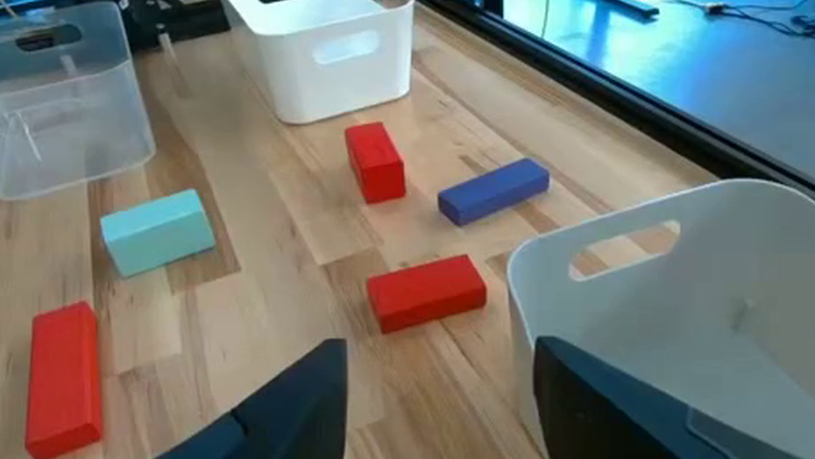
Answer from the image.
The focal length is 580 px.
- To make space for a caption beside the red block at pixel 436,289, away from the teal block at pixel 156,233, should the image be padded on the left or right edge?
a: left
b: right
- b
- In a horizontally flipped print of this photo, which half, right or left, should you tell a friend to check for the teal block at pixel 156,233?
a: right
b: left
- a
